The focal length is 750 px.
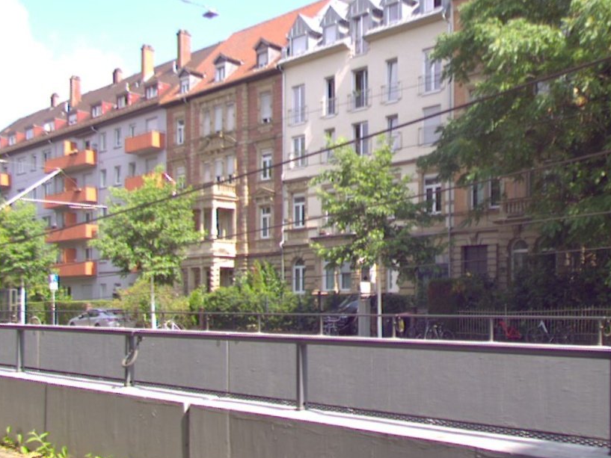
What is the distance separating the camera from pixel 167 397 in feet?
63.7

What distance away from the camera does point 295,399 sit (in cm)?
1580

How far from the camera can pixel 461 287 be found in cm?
2882

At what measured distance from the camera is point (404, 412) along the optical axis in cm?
1362

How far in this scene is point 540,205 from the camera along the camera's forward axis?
28.4 metres

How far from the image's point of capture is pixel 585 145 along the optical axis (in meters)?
26.1

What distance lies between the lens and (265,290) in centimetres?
4433

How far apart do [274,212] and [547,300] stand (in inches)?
896

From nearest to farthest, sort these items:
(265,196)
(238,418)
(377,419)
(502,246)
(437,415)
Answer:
(437,415)
(377,419)
(238,418)
(502,246)
(265,196)

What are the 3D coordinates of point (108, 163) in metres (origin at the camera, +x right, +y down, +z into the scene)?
(-15.22, -4.84, 60.67)

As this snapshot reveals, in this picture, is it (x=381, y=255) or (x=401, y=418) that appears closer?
(x=401, y=418)

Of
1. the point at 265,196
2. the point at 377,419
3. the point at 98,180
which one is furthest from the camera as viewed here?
the point at 98,180

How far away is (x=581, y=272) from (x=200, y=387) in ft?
48.1

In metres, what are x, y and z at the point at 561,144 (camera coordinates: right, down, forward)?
(9.32, -2.99, 26.68)

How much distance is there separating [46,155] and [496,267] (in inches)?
1864

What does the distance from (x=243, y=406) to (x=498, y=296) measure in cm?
1463

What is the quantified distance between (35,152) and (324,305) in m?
42.7

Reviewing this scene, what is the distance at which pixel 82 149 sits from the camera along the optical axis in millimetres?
64035

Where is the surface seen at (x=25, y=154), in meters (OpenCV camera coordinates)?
(-25.22, -6.49, 71.43)

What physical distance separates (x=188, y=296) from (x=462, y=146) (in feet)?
93.2

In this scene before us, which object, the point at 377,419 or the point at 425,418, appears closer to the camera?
the point at 425,418

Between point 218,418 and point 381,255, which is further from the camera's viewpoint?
point 381,255

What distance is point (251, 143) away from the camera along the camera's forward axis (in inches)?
1867
